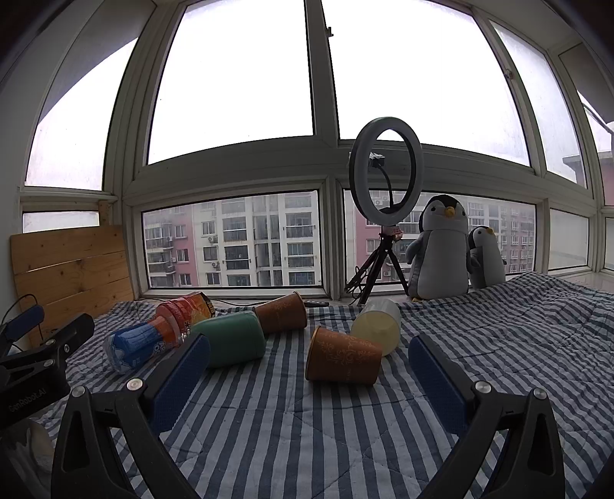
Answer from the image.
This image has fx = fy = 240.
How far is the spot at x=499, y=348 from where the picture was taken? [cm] 27.1 cm
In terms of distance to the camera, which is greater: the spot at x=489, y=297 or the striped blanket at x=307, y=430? the spot at x=489, y=297
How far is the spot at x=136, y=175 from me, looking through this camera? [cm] 61.3 cm
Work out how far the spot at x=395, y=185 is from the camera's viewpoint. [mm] 575 mm
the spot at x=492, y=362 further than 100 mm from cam yep
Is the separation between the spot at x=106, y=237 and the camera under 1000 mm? yep
